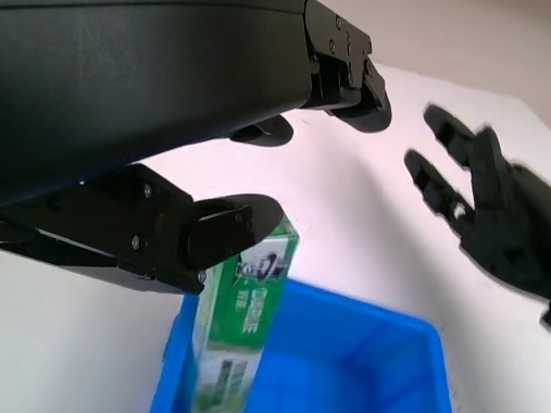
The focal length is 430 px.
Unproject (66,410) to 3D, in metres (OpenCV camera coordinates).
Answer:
(-0.119, 0.116, 0.244)

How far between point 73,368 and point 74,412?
2.4 cm

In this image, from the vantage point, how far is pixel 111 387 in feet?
0.85

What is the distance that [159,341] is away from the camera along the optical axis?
0.933ft

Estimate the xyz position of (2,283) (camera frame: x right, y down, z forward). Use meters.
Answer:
(-0.173, 0.049, 0.269)

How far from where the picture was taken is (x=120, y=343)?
0.27 metres

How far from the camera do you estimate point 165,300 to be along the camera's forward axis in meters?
0.30

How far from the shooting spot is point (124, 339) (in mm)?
275

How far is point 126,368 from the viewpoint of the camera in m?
0.27

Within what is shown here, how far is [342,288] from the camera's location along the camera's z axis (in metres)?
0.37

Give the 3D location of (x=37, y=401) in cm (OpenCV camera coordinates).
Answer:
(-13.4, 11.0, 24.1)

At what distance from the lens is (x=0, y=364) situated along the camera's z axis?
0.24 metres

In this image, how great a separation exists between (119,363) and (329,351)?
14.4 centimetres

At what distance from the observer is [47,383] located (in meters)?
0.25
